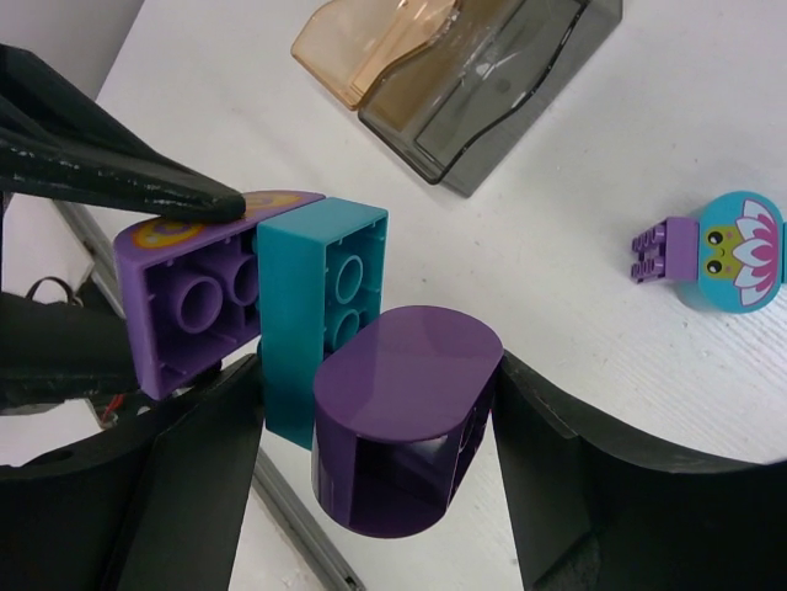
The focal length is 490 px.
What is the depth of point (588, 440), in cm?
7.9
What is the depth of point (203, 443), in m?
0.101
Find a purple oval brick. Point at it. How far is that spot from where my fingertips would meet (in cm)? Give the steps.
Where the fingertips would meet: at (378, 362), depth ≈ 14.9 cm
Purple oval brick: at (402, 397), depth ≈ 11.1 cm
Ahead = object depth − fingertip depth = 11.1 − 14.9 = -3.8 cm
Right of the fingertips ≈ 0.7 cm
Down from the fingertips ≈ 0.3 cm
Straight-line distance = √(ahead² + right² + down²) = √((-3.8)² + 0.7² + 0.3²) = 3.9 cm
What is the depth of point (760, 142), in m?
0.274
